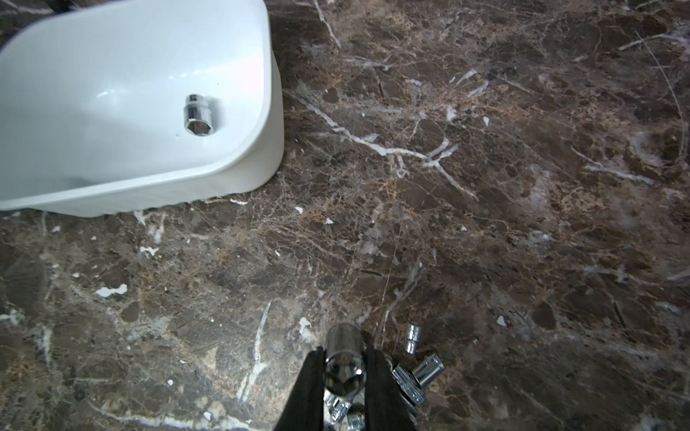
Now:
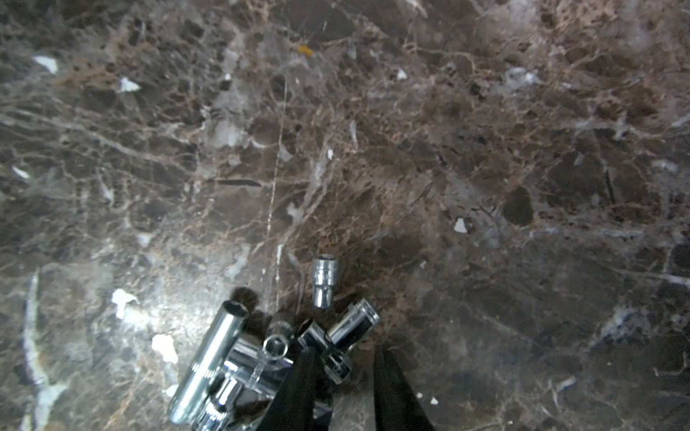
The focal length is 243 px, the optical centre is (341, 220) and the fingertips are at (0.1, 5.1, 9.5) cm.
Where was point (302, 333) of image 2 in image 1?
[394, 368]
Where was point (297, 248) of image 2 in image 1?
[397, 314]
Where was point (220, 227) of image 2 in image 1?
[358, 294]
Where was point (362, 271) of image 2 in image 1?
[434, 336]
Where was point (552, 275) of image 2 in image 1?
[577, 372]
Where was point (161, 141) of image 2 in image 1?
[338, 247]
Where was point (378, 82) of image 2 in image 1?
[450, 231]
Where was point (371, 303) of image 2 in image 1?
[440, 359]
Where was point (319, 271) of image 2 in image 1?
[410, 331]
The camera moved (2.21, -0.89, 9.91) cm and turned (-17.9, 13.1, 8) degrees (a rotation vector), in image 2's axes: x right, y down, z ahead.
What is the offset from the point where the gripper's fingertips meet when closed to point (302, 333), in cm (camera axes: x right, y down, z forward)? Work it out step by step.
Same point in image 1: (394, 368)
Lens distortion: small, but non-square pixels can throw off triangulation
Estimated depth ≈ 10.2 cm
Right of the camera ≈ -1.7 cm
Down from the camera ≈ 4.4 cm
Offset = (right, down, depth) − fingertips = (-1.7, 4.4, 10.2) − (0.1, 5.1, 9.5) = (-1.8, -0.7, 0.7) cm
Between the fingers? maybe
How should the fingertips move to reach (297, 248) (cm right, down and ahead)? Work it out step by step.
Same point in image 1: (397, 314)
Lens distortion: small
Without the rotation = (397, 314) rotated by (17.9, -13.1, -8) degrees = (345, 228)
Shift in x = 345 − 297 = 48 px
Pixels from centre = 345 − 341 = 4 px
Depth = (focal length × move right − pixels from centre × move ahead) ÷ shift = (243 × 2.21 − 4 × 9.91) ÷ 48 = (537.03 − 39.64) ÷ 48 = 497.39 ÷ 48 = 10.4 cm
Right of the camera = (x − centre x) × depth ÷ focal length = (297 − 341) × 10.4 ÷ 243 = -1.9 cm
Down from the camera = (y − centre y) × depth ÷ focal length = (248 − 220) × 10.4 ÷ 243 = 1.2 cm
Offset = (right, down, depth) − fingertips = (-1.9, 1.2, 10.4) − (0.1, 5.1, 9.5) = (-2.0, -3.9, 0.9) cm
Between the fingers? no
